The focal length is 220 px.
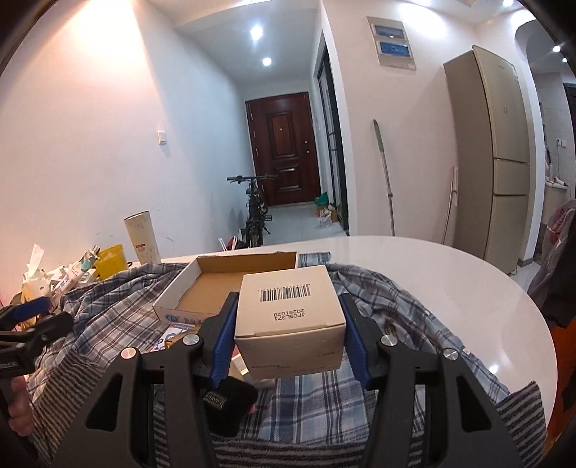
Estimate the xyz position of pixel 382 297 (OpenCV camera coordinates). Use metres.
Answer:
(0.143, 0.085, 0.302)

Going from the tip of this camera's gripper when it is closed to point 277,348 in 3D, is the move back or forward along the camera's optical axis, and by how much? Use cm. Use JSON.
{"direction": "back", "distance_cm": 3.6}

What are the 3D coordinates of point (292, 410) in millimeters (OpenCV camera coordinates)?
(5, 174, 178)

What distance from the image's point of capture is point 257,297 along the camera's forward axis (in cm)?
10.9

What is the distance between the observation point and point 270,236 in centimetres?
290.2

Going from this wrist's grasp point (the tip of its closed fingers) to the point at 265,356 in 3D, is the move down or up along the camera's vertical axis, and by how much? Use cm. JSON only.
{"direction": "down", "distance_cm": 1.9}

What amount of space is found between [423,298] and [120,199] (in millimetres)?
1240

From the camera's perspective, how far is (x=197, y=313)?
302mm

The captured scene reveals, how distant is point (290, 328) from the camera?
91 millimetres

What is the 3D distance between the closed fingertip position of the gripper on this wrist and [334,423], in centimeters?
14.9

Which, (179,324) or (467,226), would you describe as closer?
(179,324)

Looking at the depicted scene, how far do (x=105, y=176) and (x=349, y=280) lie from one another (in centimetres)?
109.5

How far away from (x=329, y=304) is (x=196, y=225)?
1.79 m

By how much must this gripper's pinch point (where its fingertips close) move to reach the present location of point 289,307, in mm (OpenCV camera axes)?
(0, -5, -28)

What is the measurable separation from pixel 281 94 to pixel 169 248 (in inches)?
144.96

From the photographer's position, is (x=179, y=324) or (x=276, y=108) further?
(x=276, y=108)

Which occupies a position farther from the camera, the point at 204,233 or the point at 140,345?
the point at 204,233

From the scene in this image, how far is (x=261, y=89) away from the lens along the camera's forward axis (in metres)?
3.49

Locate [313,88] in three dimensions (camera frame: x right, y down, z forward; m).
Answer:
(0.422, -2.489, 2.978)

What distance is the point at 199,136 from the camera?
180.0 centimetres

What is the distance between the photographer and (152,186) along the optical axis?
1145mm

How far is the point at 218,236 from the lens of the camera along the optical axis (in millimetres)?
2159

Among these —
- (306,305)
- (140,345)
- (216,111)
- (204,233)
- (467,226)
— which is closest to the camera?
(306,305)

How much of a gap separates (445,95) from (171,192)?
2.26m

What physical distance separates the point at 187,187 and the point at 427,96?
2.04 meters

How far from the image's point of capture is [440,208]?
149.8cm

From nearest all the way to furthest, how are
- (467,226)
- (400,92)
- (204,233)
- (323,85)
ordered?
(400,92) < (467,226) < (204,233) < (323,85)
